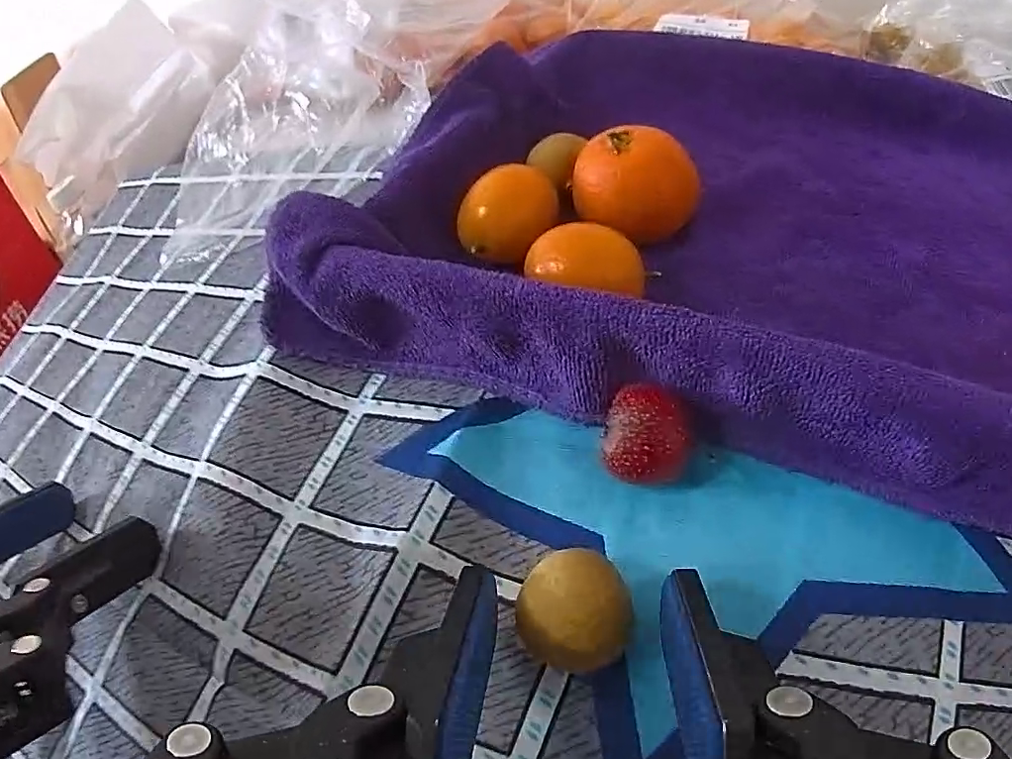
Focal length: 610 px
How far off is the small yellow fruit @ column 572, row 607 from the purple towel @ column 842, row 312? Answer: Roughly 12.0 cm in a straight line.
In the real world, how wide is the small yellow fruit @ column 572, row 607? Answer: It's about 2.3 cm across.
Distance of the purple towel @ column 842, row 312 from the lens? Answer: Its depth is about 16.9 cm.
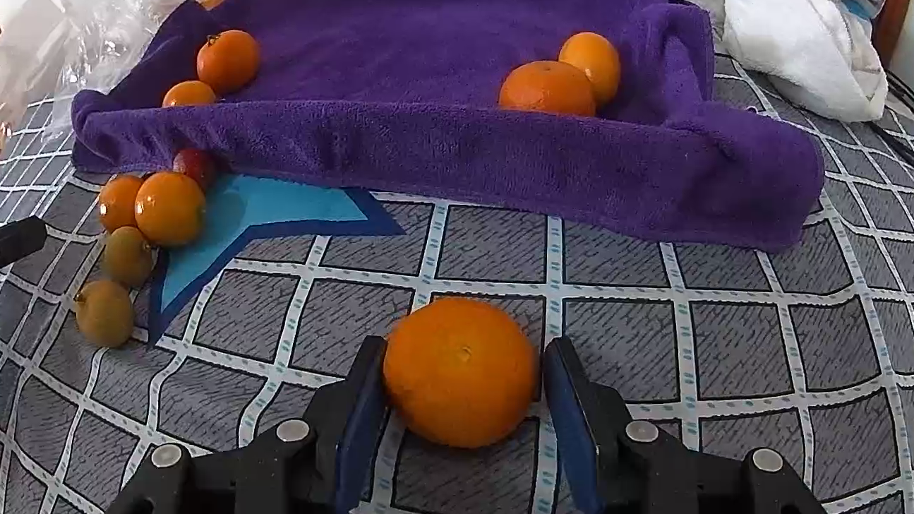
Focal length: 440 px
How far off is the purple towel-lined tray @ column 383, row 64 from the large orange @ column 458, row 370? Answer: Roughly 19.6 cm in a straight line.
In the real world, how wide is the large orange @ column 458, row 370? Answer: It's about 3.8 cm across.
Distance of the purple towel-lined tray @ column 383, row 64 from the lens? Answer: Its depth is about 23.5 cm.
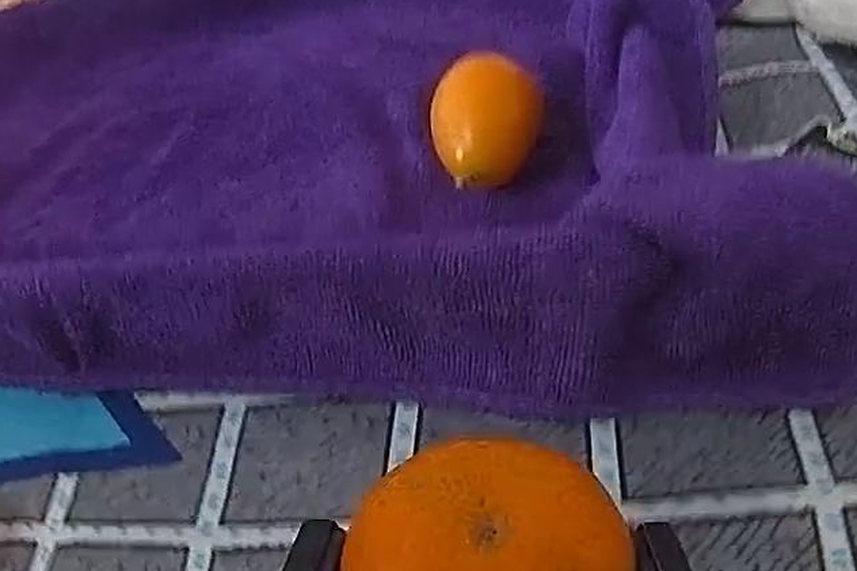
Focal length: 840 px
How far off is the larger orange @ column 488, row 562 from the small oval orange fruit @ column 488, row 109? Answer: Roughly 14.7 cm in a straight line.
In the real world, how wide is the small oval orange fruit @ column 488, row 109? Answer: It's about 3.1 cm across.
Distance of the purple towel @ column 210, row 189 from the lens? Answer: Its depth is about 25.2 cm.
